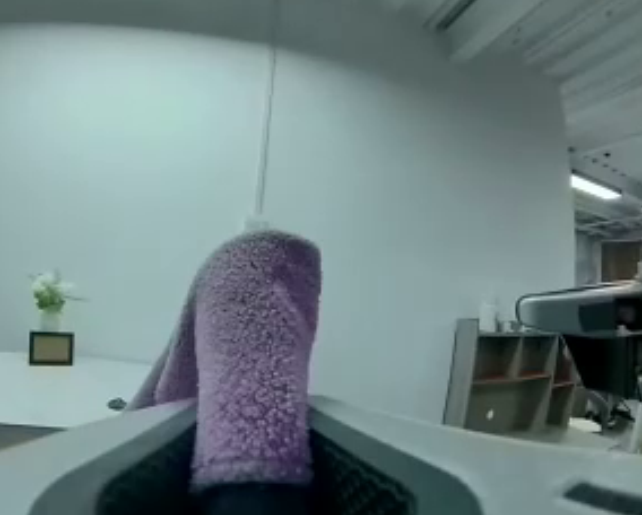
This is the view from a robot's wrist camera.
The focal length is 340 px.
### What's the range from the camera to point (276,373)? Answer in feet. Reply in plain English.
Its depth is about 0.3 feet.

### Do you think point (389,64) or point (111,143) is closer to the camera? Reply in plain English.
Point (111,143), by the look of it.

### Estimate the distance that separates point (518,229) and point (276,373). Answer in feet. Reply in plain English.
It comes to 6.8 feet.

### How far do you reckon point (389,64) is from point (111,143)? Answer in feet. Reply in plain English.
Looks like 4.4 feet.

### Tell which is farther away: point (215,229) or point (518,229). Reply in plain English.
Point (518,229) is the more distant one.

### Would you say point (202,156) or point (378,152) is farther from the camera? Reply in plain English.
Point (378,152) is deeper.

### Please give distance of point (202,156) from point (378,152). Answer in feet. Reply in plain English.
Somewhere around 2.6 feet.

